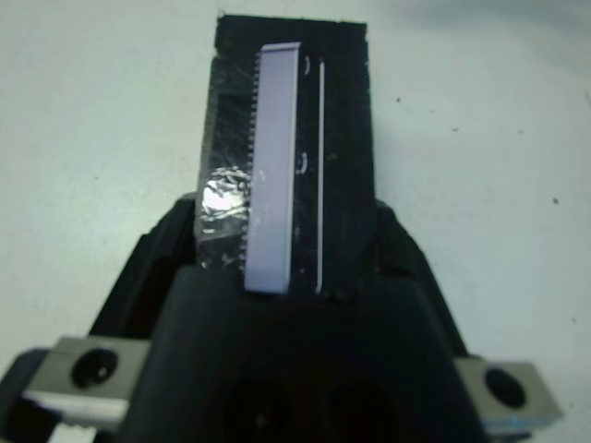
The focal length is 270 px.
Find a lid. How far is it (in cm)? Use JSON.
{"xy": [277, 185], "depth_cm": 8.8}
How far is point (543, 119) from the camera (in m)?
0.159
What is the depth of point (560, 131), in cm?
15.8
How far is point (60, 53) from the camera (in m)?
0.152
